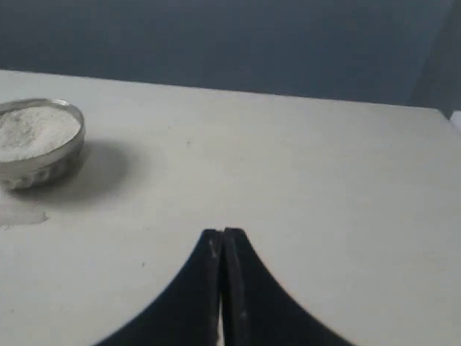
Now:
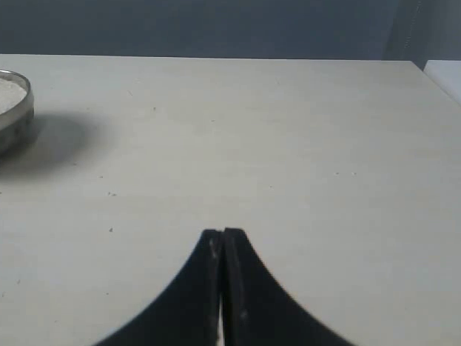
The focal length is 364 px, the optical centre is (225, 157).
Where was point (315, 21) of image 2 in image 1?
[346, 60]
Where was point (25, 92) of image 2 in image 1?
[79, 126]
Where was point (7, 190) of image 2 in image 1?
[55, 216]
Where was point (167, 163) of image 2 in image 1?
[200, 200]
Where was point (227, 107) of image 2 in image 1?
[257, 147]
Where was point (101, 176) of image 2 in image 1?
[139, 208]
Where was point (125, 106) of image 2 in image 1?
[163, 139]
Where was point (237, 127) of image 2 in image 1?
[266, 168]
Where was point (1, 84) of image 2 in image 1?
[57, 114]
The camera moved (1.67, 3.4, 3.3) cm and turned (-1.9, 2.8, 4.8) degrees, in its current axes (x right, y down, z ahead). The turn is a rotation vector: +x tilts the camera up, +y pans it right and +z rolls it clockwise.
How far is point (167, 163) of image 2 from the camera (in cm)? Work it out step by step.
Match in image 1: (200, 200)
Lens distortion: small
Without the rotation = (200, 200) rotated by (1.9, -2.8, -4.8) degrees = (185, 191)
Disparity in y = 191 - 163 = 28 px
Pixels from centre = 191 - 157 = 34 px
Depth = (focal length × move down - pixels from centre × move ahead) / disparity = (364 × 3.4 - 34 × 3.3) / 28 = (1237.6 - 112.2) / 28 = 1125.4 / 28 = 40.2 cm
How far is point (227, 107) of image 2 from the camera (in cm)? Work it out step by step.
Match in image 1: (257, 147)
Lens distortion: small
Without the rotation = (257, 147) rotated by (1.9, -2.8, -4.8) degrees = (238, 133)
Disparity in y = 133 - 107 = 26 px
Pixels from centre = 133 - 157 = -24 px
Depth = (focal length × move down - pixels from centre × move ahead) / disparity = (364 × 3.4 - (-24) × 3.3) / 26 = (1237.6 - (-79.2)) / 26 = 1316.8 / 26 = 50.6 cm
